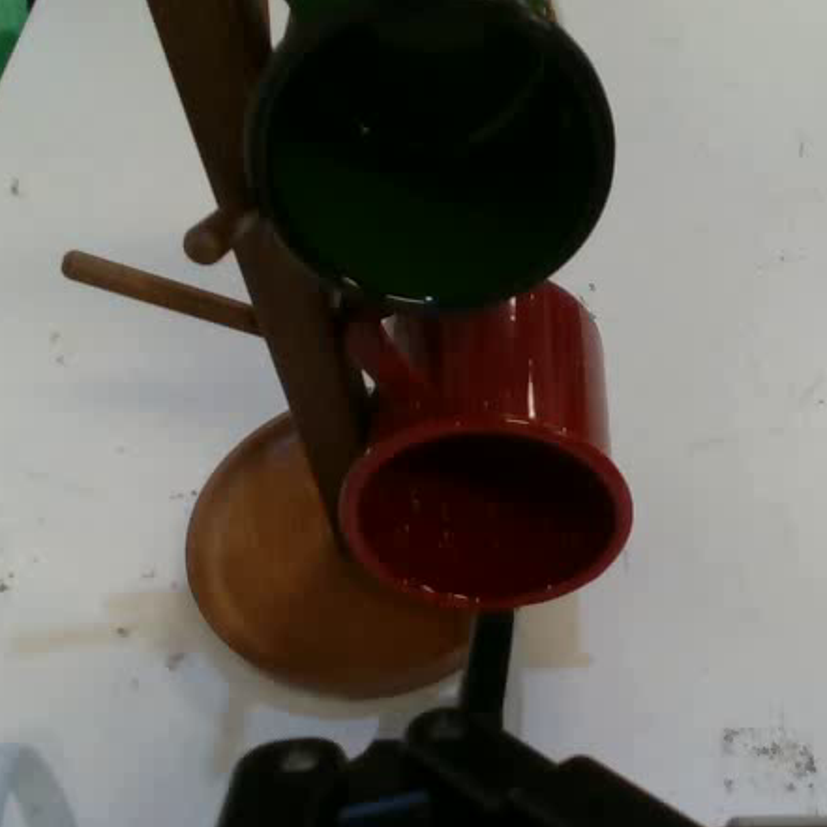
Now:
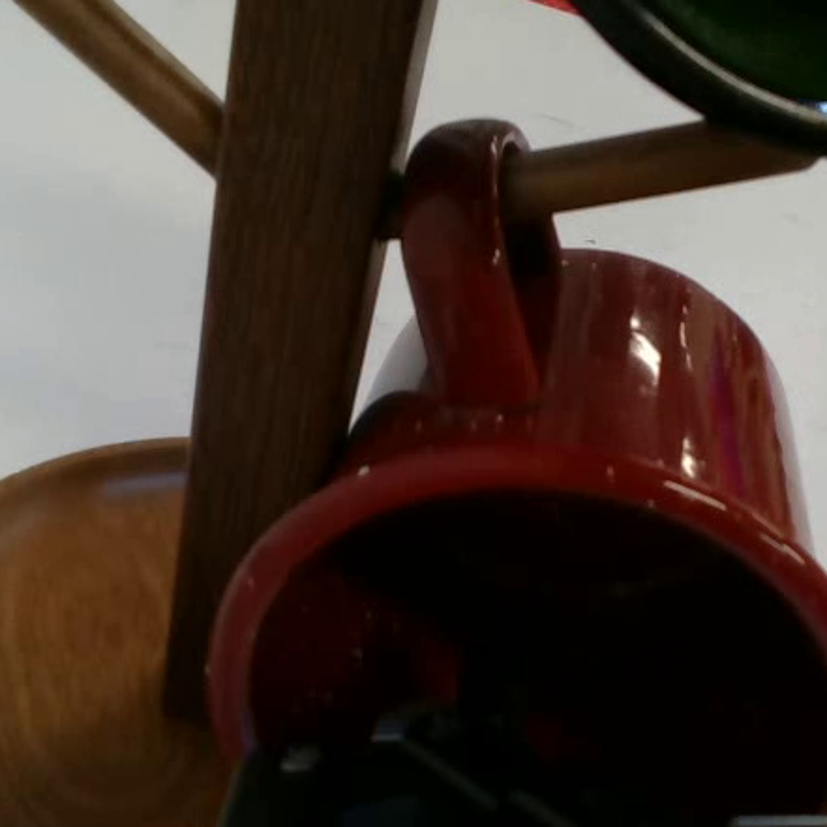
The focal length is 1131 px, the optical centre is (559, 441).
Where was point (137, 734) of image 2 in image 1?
[333, 566]
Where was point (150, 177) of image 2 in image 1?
[207, 216]
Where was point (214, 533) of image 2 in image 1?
[326, 472]
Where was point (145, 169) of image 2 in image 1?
[202, 211]
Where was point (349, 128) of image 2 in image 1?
[306, 313]
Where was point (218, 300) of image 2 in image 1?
[284, 386]
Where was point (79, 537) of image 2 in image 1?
[267, 479]
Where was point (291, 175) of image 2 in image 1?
[292, 335]
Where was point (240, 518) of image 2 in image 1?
[335, 463]
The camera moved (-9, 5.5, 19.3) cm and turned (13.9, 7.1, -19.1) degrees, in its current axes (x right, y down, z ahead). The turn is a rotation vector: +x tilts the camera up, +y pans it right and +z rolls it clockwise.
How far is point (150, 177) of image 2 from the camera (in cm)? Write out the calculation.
Match in image 1: (207, 216)
Lens distortion: small
Corrected for the turn = (207, 216) rotated by (-13.9, -7.1, 19.1) degrees = (113, 358)
Disparity in y = 358 - 177 = 181 px
Pixels from centre = 358 - 441 = -83 px
Depth = (focal length · move down - pixels from centre · move ahead) / disparity = (1131 · 5.5 - (-83) · 19.3) / 181 = (6220.5 - (-1601.9)) / 181 = 7822.4 / 181 = 43.2 cm
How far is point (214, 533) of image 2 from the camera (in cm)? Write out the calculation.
Match in image 1: (326, 472)
Lens distortion: small
Corrected for the turn = (326, 472) rotated by (-13.9, -7.1, 19.1) degrees = (124, 646)
Disparity in y = 646 - 533 = 113 px
Pixels from centre = 646 - 441 = 205 px
Depth = (focal length · move down - pixels from centre · move ahead) / disparity = (1131 · 5.5 - 205 · 19.3) / 113 = (6220.5 - 3956.5) / 113 = 2264 / 113 = 20.0 cm
